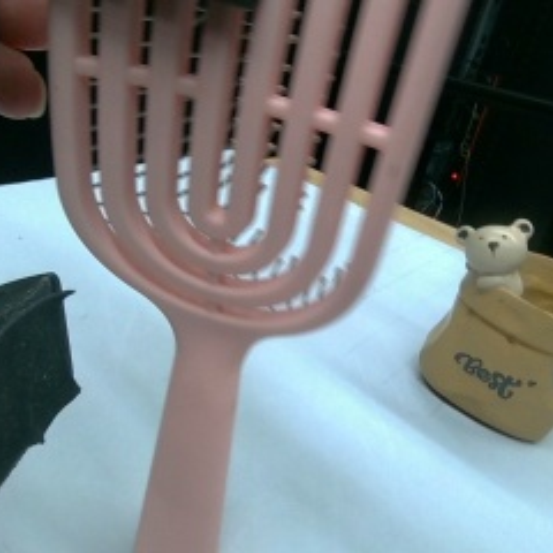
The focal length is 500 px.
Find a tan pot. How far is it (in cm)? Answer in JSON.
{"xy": [489, 351], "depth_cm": 24.9}
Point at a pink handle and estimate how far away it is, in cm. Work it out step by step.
Position in the image: (187, 473)
Opposite edges: (159, 434), (229, 446)
Apparent size = sqrt((229 - 159)**2 + (446 - 434)**2) = 71 px
Physical size ~ 2.1 cm
Depth = focal length * physical size / apparent size = 500 * 2.1 / 71 = 14.8 cm
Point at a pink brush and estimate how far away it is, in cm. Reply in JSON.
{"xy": [213, 70], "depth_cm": 10.1}
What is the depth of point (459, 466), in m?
0.242
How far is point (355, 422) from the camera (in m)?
0.258
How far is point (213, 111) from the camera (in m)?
0.105
